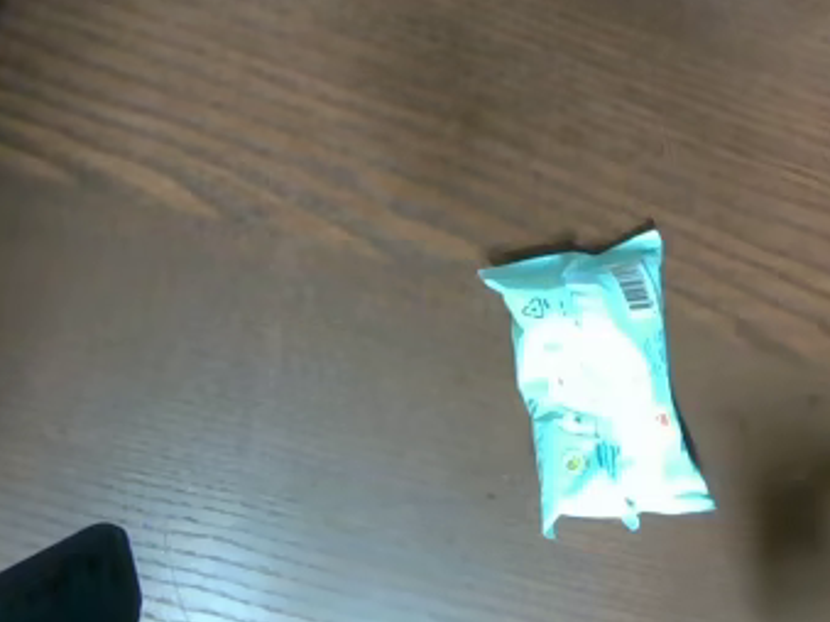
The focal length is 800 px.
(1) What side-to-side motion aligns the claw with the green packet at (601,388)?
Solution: Right: 3.8 centimetres.
